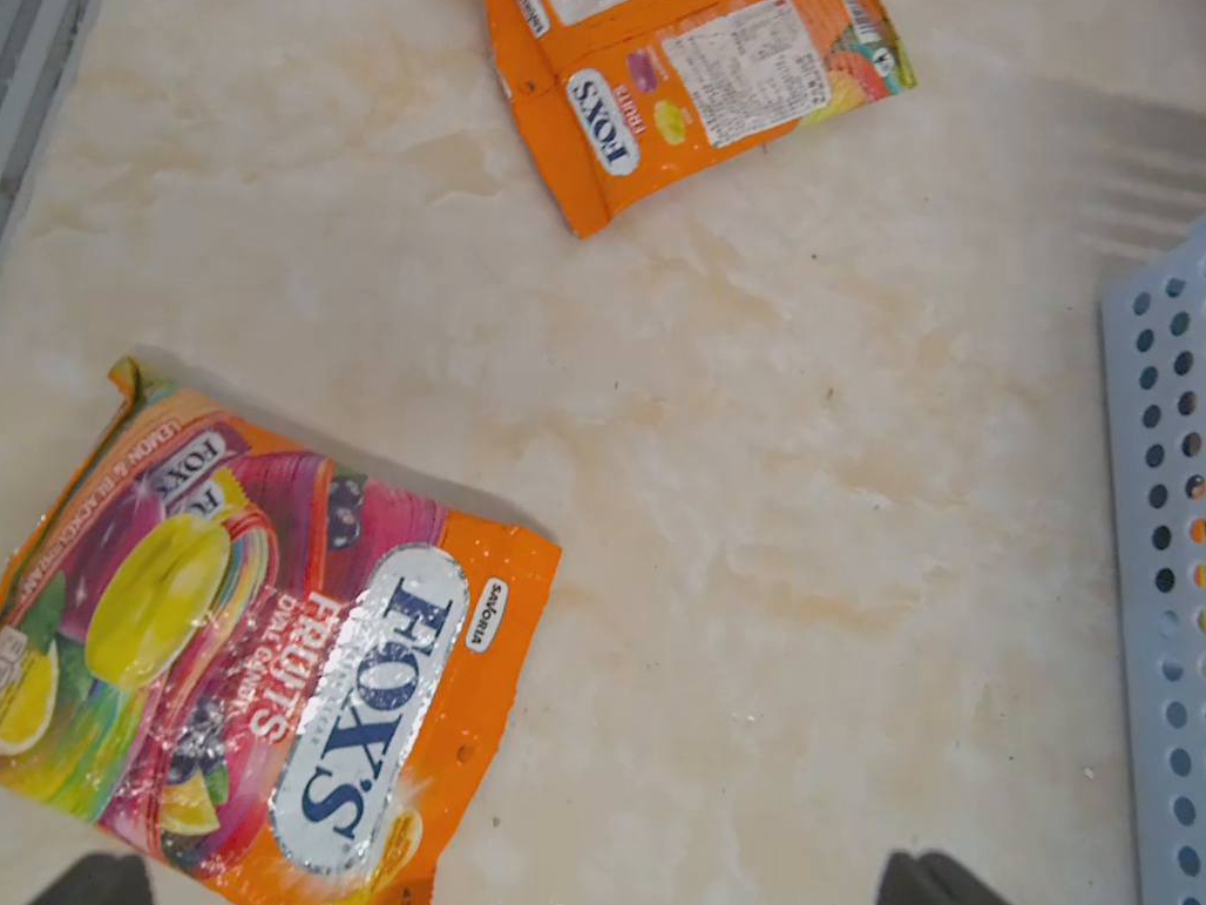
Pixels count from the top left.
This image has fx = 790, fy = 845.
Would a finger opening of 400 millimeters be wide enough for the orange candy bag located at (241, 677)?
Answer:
Yes.
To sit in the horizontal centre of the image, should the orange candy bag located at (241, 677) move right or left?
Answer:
Right.
